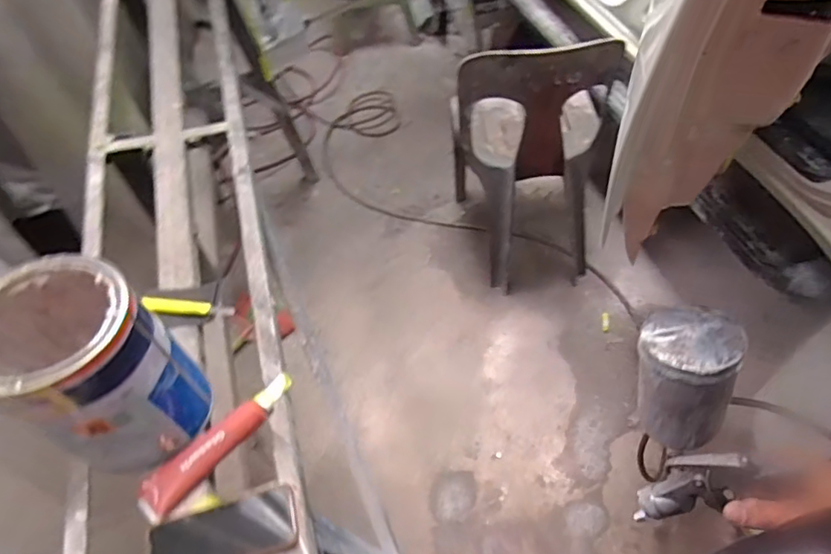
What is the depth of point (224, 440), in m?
0.655
